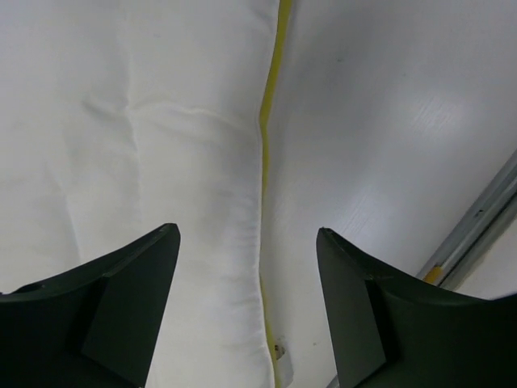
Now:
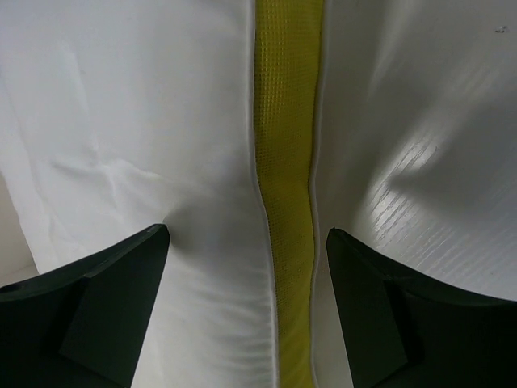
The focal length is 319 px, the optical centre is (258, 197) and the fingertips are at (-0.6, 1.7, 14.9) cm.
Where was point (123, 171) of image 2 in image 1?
[151, 112]
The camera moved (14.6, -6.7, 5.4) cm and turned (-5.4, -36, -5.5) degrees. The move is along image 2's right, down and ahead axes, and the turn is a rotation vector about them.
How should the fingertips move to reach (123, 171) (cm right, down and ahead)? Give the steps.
Same point in image 1: (151, 112)
Lens distortion: small
Corrected for the turn = (151, 112) rotated by (5.4, 36, 5.5) degrees = (369, 78)
Shift in x = 369 - 123 = 246 px
Pixels from centre = 369 - 258 = 111 px
Depth = (focal length * move right - pixels from centre * move ahead) / shift = (319 * 14.6 - 111 * 5.4) / 246 = (4657.4 - 599.4) / 246 = 4058 / 246 = 16.5 cm
Right of the camera = (x - centre x) * depth / focal length = (123 - 258) * 16.5 / 319 = -7.0 cm
Down from the camera = (y - centre y) * depth / focal length = (171 - 197) * 16.5 / 319 = -1.3 cm
From the fingertips = (right, down, depth) - fingertips = (-7.0, -1.3, 16.5) - (-0.6, 1.7, 14.9) = (-6.4, -3.0, 1.6) cm
Would the fingertips close on that exact spot? no
